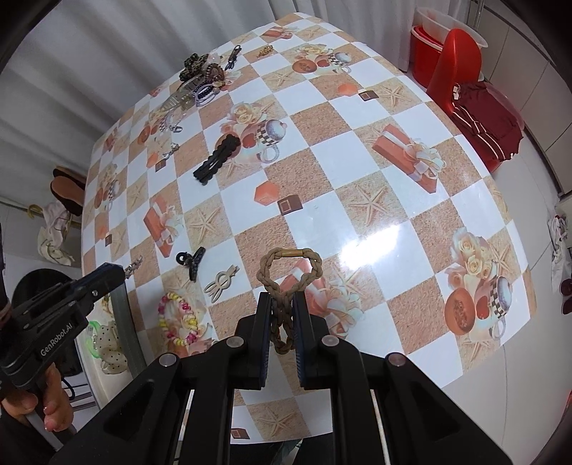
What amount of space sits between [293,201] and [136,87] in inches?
31.63

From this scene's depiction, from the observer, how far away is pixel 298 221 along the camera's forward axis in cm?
24.2

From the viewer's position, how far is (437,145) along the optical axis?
0.21m

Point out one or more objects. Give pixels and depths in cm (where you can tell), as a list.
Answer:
- braided tan bracelet (288, 275)
- pastel bead bracelet (179, 318)
- black barrette (218, 156): 28.5 cm

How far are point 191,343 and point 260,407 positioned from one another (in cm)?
11.8

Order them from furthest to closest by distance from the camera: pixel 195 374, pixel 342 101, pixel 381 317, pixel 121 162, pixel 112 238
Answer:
1. pixel 121 162
2. pixel 112 238
3. pixel 342 101
4. pixel 381 317
5. pixel 195 374

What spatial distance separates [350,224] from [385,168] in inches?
3.25

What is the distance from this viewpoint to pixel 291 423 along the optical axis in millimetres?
195

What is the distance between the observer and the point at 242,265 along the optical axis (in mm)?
249

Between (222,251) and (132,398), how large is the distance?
0.729ft

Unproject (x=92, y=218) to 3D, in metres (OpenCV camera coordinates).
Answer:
(-0.431, -0.060, 0.364)

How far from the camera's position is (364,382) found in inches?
2.04

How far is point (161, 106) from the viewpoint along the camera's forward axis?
1.147ft

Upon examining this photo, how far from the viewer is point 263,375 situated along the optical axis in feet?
0.22

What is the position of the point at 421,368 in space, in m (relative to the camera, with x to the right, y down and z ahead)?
(0.152, 0.134, 0.173)

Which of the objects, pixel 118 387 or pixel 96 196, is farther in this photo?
pixel 96 196

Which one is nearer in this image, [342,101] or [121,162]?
[342,101]

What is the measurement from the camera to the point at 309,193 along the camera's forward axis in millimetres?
245
